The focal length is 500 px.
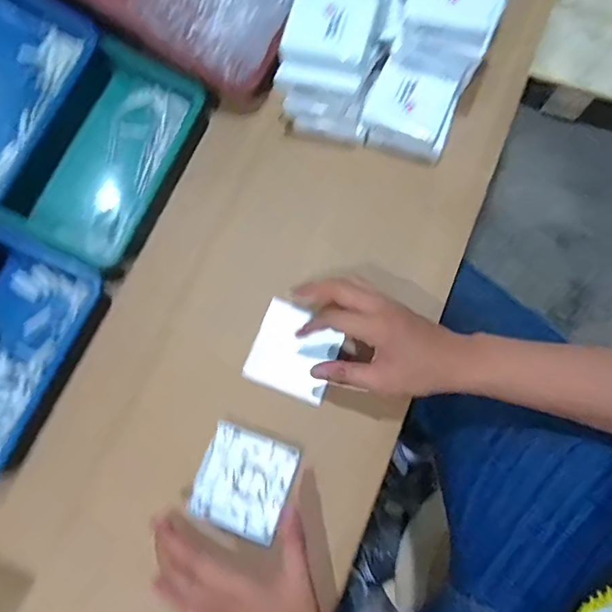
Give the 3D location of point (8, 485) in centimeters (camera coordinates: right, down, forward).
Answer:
(-30.5, 18.3, 51.2)

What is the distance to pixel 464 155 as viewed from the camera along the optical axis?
23.80 inches

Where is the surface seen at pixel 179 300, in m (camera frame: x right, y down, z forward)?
(-0.160, -0.007, 0.632)

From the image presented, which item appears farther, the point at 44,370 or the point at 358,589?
the point at 358,589

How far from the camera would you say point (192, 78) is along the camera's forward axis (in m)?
0.586

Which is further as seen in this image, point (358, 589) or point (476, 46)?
point (358, 589)

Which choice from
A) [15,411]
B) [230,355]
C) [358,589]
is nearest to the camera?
[15,411]

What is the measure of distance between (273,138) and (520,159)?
3.284 feet

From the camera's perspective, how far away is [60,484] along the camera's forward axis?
0.542m

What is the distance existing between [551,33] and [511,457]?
1.419 metres

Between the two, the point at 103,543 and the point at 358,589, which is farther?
the point at 358,589

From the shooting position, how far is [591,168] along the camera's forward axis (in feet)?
4.631

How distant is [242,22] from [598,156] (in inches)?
47.57

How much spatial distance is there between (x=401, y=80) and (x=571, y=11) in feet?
3.865

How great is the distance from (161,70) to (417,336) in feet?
1.398

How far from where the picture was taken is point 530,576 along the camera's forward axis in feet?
1.403

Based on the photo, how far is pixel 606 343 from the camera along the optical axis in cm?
127.4

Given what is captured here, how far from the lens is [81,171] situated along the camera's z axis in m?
0.586

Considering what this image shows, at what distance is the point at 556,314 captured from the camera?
1297 mm

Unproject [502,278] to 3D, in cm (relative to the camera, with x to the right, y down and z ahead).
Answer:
(51.5, -7.2, 130.7)

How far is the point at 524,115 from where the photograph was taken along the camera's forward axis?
4.533 feet

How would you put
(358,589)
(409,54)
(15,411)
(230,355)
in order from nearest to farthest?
(15,411) → (409,54) → (230,355) → (358,589)

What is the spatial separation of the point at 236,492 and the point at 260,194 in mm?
348
